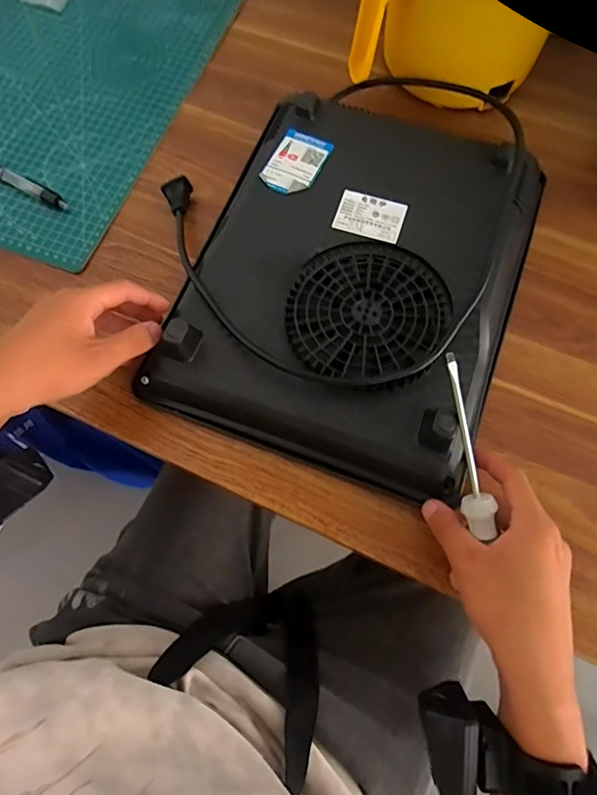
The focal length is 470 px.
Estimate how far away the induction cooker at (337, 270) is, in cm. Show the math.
Endpoints: (498, 100), (391, 493)
Actual span ≈ 34.5 cm
Span in the image = √((498 − 391)² + (493 − 100)²) = 407 px
Depth = focal length × actual span ÷ span in the image = 470 × 34.5 ÷ 407 = 39.8 cm
